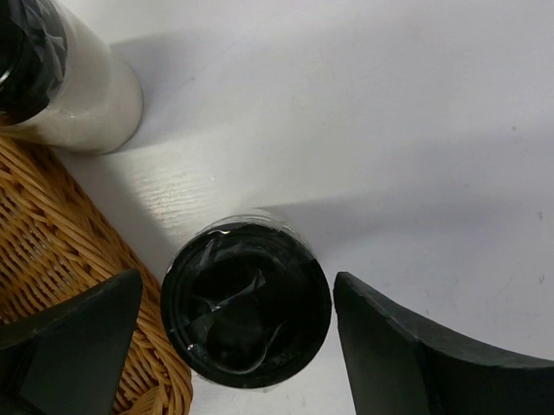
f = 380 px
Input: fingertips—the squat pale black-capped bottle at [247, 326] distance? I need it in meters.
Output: My estimate: 0.023 m.
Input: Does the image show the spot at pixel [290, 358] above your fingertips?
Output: No.
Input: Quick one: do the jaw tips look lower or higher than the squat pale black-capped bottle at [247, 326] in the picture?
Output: In the picture, the jaw tips appear higher than the squat pale black-capped bottle at [247, 326].
